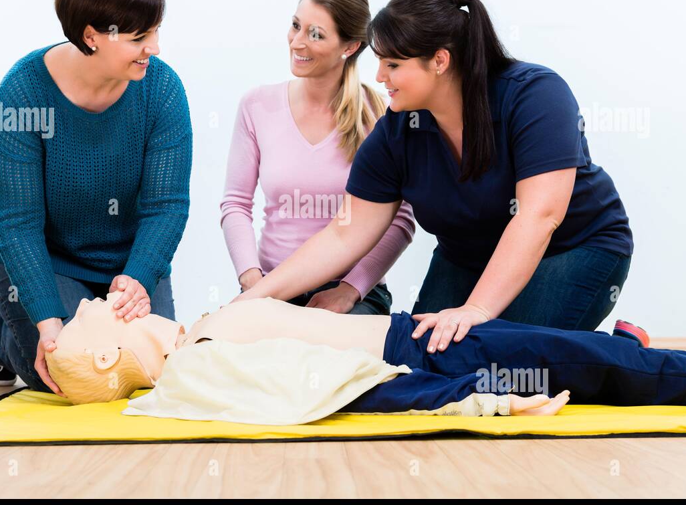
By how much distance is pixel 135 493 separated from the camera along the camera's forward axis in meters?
1.10

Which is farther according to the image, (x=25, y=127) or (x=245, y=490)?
(x=25, y=127)

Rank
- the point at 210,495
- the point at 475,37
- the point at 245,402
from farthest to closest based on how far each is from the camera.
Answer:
the point at 475,37 → the point at 245,402 → the point at 210,495

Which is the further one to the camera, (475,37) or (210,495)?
(475,37)

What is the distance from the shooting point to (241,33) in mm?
3467

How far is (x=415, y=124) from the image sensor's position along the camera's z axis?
207 cm

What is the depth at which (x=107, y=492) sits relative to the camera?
3.63ft

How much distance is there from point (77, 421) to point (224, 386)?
10.8 inches

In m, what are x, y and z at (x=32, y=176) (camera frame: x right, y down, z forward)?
(-0.71, -0.17, 1.96)

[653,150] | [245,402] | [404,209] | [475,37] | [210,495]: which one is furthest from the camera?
[653,150]

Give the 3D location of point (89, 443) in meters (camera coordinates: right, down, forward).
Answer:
(-0.41, 0.31, 1.40)

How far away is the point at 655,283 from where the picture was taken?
360 centimetres

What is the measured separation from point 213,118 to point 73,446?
2.25 metres

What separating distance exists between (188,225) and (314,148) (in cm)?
120

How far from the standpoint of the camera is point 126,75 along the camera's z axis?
192 cm

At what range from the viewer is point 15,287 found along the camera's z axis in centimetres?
200

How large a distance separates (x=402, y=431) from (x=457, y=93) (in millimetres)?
883

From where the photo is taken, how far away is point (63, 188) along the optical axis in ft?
6.67

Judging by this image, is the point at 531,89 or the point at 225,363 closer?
the point at 225,363

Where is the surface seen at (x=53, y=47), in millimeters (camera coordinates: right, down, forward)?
(-689, -487, 2032)

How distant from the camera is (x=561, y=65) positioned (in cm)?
355

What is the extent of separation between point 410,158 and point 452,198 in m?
0.14
